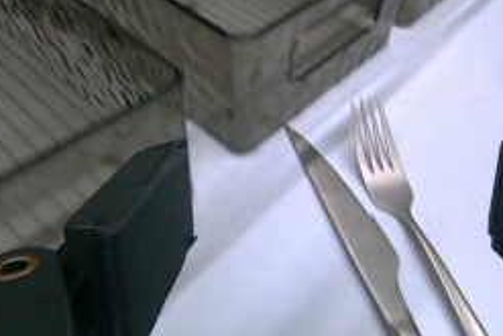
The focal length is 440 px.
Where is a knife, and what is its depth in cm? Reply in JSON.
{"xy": [365, 239], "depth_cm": 21.2}
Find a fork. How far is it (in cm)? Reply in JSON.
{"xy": [383, 172], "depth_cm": 23.9}
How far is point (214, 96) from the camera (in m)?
0.219
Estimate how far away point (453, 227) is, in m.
0.224
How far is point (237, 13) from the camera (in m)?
0.327
